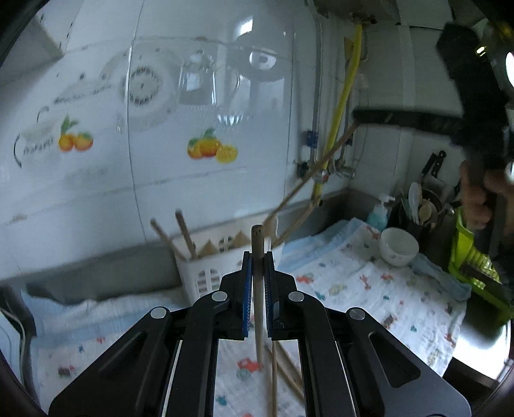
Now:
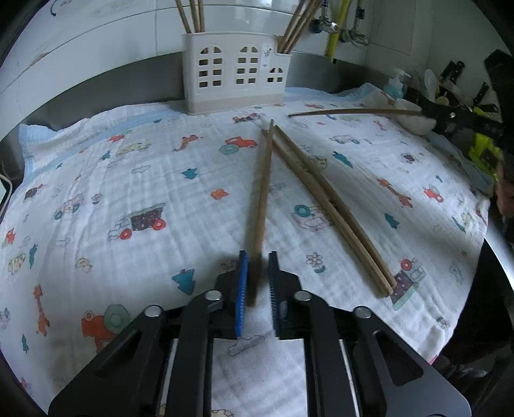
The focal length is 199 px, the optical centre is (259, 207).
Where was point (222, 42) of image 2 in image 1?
[217, 263]
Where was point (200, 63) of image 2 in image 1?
[198, 283]
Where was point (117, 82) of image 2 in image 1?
[114, 272]
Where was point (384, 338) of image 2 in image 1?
on the gripper
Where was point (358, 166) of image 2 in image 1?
hidden
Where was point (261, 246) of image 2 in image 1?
out of view
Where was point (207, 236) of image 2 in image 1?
out of view
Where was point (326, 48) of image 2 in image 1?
[312, 191]
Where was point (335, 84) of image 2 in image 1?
[321, 223]
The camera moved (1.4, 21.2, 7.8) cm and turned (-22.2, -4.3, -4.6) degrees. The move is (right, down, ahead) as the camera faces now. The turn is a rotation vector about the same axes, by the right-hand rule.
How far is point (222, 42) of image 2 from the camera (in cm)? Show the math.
Match in image 1: (217, 263)
Lens distortion: too large to triangulate
Depth ≈ 21.4 cm
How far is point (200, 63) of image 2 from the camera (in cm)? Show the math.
Match in image 1: (198, 283)
Lens distortion: too large to triangulate
Depth ≈ 23.0 cm
